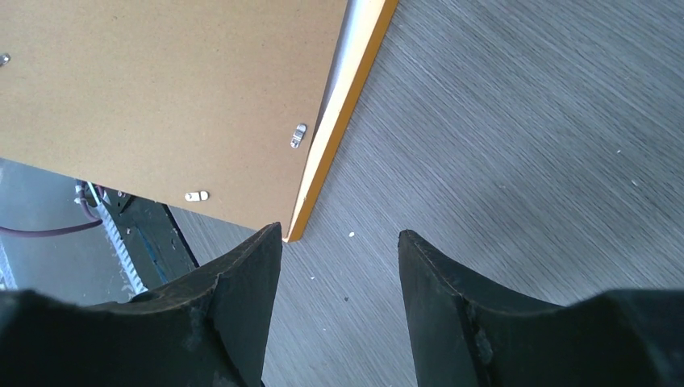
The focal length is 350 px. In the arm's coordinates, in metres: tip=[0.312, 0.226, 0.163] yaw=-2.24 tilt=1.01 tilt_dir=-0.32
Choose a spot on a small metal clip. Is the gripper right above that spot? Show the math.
Small metal clip: at (300, 131)
Spot straight below the gripper: (429, 222)
Offset right in the picture: about -0.111 m
Offset up in the picture: about 0.079 m
Picture right, in the arm's axes = (cos(yaw), sin(yaw)) = (cos(-2.24), sin(-2.24)) = (-0.620, -0.784)
Picture up, in the arm's axes = (-sin(yaw), cos(yaw)) = (0.784, -0.620)
Move = offset right * picture right + offset up * picture up = -0.111 * (-0.620, -0.784) + 0.079 * (0.784, -0.620) = (0.131, 0.038) m
New position = tip + move = (0.312, 0.226) + (0.131, 0.038) = (0.443, 0.264) m
Length of the move = sqrt(0.131^2 + 0.038^2) = 0.136 m
Lined up (within 0.02 m)? 0.136 >= 0.02, so no
